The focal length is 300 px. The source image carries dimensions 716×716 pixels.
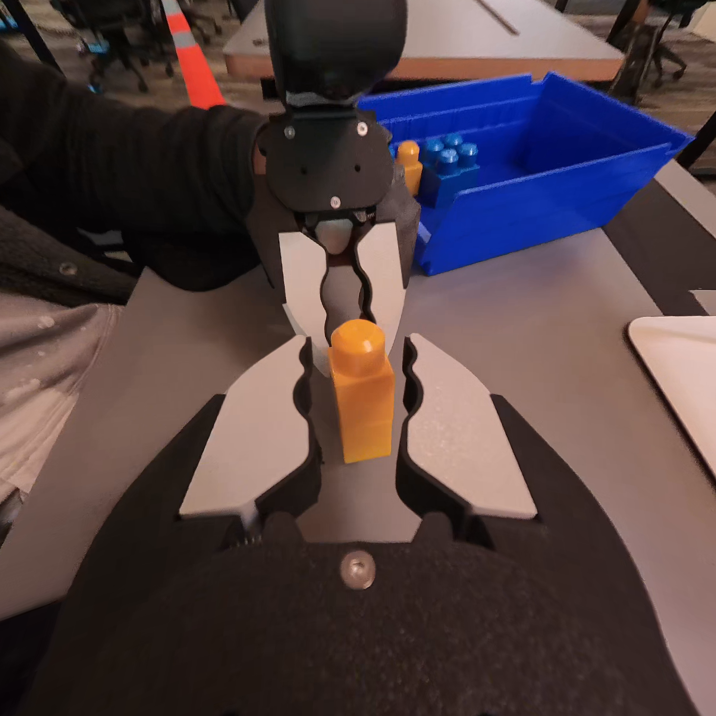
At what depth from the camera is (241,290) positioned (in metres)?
0.323

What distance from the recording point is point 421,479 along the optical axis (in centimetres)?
6.9

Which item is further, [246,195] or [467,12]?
[467,12]

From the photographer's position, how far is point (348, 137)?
0.550 feet

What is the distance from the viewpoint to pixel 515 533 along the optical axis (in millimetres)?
58

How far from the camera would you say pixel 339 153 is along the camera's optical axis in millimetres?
168

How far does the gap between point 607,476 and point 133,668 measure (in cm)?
29.2

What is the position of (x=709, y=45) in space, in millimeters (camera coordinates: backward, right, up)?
(-3287, 3846, 3422)

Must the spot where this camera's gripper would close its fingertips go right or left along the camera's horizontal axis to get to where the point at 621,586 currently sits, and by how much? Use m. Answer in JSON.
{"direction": "right", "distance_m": 0.045}

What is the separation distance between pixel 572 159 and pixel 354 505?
508 mm

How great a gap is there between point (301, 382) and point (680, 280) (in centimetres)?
46.3

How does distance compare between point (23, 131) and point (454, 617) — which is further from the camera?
point (23, 131)

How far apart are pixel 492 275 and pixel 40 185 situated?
0.446 m

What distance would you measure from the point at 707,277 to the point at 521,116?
1.032 feet

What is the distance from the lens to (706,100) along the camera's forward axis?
247.6 centimetres

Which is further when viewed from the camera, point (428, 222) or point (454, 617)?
point (428, 222)

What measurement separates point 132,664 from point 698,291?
0.510m

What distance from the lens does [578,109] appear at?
0.383 metres

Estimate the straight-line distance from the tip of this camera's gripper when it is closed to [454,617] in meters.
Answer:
0.111

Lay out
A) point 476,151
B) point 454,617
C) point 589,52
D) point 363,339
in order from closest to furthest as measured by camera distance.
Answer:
point 454,617 < point 363,339 < point 476,151 < point 589,52

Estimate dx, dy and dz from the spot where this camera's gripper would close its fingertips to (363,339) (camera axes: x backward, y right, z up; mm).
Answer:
(2, 2, 0)

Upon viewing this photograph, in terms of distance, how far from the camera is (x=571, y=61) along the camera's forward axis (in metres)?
0.561

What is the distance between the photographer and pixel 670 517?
8.39 inches

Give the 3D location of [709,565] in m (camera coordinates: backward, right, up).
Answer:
(-0.198, 0.232, -0.137)

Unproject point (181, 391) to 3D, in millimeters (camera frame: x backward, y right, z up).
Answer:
(-259, -152, -29)

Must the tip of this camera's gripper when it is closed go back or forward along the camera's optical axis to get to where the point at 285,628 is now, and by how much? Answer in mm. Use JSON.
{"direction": "back", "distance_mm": 101}

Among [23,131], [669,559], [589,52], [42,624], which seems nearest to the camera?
[42,624]
